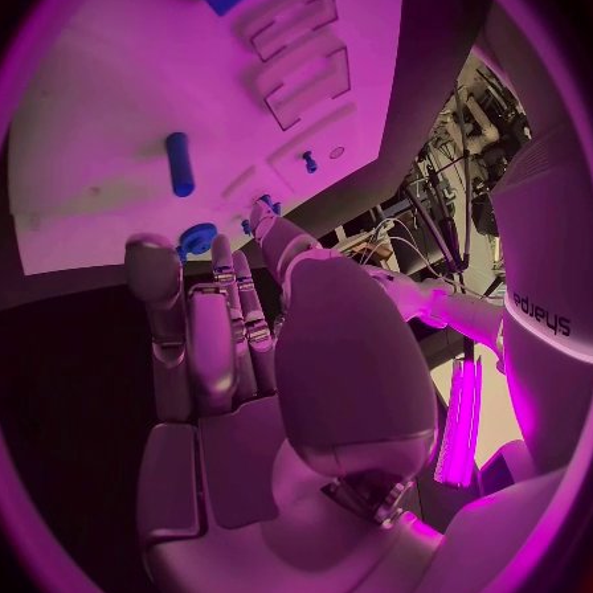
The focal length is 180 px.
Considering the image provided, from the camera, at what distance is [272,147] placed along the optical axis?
16.5 cm

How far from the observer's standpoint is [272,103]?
0.097 metres

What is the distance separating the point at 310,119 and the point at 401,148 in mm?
261

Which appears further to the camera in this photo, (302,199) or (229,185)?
(302,199)

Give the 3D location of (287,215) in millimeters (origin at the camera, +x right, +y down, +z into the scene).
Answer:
(-17, -133, 346)

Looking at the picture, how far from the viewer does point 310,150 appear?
185 mm

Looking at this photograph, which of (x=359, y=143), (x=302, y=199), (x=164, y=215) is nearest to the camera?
(x=164, y=215)

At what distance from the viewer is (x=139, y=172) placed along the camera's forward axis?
0.096m

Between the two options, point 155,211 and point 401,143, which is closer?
point 155,211

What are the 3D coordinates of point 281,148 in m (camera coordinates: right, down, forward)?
(-0.016, -0.132, 0.171)

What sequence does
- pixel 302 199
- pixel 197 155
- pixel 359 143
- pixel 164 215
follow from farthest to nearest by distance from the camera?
pixel 302 199
pixel 359 143
pixel 164 215
pixel 197 155

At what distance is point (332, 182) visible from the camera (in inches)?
11.66

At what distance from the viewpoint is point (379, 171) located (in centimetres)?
34.4

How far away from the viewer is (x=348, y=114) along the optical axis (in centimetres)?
15.1

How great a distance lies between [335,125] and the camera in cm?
15.9

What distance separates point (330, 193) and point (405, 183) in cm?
42.2

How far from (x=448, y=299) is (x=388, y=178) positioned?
1.081ft

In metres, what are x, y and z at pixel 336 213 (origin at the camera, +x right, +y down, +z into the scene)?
(0.123, -0.200, 0.509)

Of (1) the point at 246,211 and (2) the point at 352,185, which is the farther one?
(2) the point at 352,185

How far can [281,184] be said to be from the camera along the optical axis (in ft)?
0.762

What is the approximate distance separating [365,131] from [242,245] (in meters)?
0.301

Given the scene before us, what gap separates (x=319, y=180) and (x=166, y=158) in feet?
0.761

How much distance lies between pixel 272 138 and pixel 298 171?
7.3 centimetres
